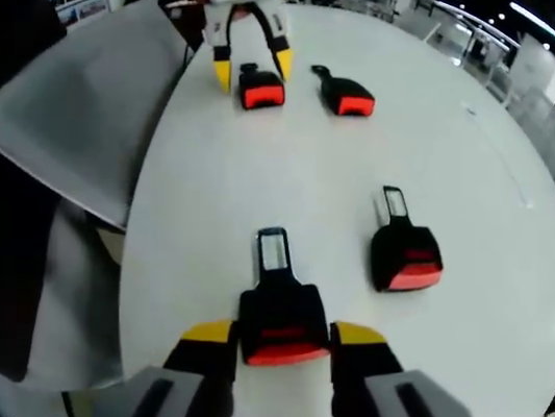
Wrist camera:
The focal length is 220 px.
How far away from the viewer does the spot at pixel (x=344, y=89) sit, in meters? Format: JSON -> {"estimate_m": 0.220}
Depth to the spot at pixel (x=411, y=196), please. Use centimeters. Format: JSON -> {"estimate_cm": 18.1}
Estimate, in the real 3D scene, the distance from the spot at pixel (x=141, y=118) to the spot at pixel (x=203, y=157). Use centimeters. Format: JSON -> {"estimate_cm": 13.0}
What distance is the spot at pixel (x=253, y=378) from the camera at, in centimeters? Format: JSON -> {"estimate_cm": 10.6}
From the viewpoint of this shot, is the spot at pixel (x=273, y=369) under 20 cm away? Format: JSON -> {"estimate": true}
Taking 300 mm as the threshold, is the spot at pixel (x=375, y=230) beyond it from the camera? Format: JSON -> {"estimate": false}
